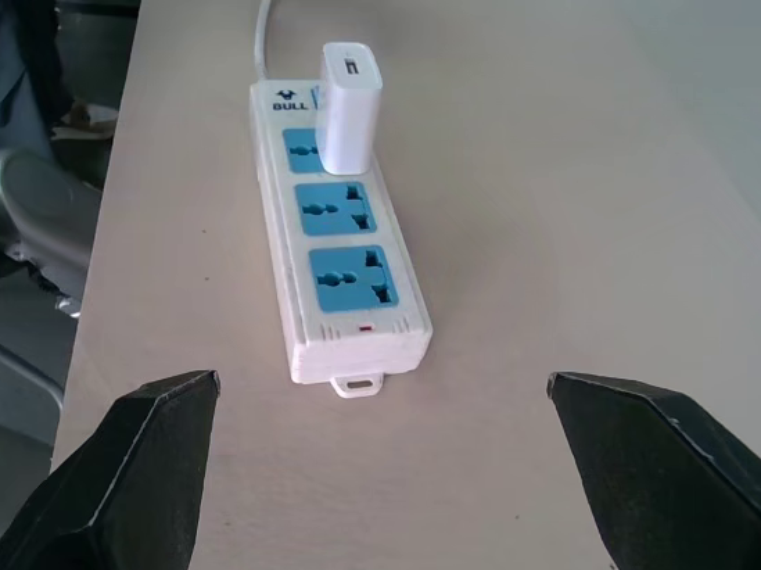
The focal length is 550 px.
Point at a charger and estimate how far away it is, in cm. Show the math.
Pixel: (351, 108)
Edge pixels: (343, 175), (354, 44)
Span in pixels = sqrt((354 - 343)^2 + (175 - 44)^2) = 131 px
True span: about 5.7 cm
Depth = focal length * true span / span in pixels = 550 * 5.7 / 131 = 23.9 cm
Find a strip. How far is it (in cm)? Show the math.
Pixel: (344, 264)
Edge pixels: (268, 238), (395, 217)
Span in pixels = sqrt((395 - 268)^2 + (238 - 217)^2) = 129 px
True span: about 5.9 cm
Depth = focal length * true span / span in pixels = 550 * 5.9 / 129 = 25.2 cm
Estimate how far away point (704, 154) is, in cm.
37.9
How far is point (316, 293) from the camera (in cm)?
22.4
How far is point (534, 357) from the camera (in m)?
0.257
